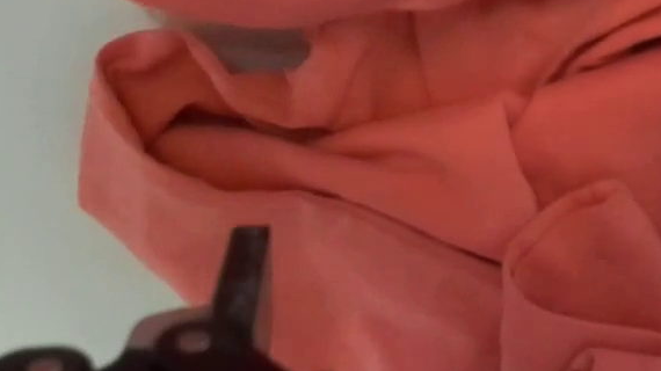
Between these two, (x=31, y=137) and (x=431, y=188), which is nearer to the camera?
(x=431, y=188)

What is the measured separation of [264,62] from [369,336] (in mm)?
88

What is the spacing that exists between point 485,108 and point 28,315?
0.614 ft

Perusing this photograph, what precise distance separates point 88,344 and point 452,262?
0.151 meters

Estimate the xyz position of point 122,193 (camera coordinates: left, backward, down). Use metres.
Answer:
(0.059, -0.244, 0.002)

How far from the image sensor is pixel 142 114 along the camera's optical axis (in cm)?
24.7

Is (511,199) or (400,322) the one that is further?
(400,322)

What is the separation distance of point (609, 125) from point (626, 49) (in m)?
0.021

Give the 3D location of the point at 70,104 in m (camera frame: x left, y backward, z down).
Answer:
(0.083, -0.271, -0.026)

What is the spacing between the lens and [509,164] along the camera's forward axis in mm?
226

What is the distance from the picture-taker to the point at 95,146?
24.2 cm

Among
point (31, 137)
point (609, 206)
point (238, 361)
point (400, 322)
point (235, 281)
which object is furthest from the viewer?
point (31, 137)

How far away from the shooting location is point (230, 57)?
255 millimetres

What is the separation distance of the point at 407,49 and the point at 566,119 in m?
0.047

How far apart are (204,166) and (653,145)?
12.4 centimetres

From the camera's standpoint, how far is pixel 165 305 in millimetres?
305

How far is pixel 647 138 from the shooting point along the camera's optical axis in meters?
0.226

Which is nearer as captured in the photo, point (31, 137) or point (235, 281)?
point (235, 281)

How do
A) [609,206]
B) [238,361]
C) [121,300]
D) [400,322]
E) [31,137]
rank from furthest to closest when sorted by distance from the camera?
[121,300] > [31,137] > [400,322] > [609,206] > [238,361]

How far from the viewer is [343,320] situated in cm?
25.4

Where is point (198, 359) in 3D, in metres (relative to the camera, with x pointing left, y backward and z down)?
(0.017, -0.113, 0.023)

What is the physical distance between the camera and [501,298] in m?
0.237

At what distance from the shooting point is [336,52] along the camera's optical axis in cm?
22.8
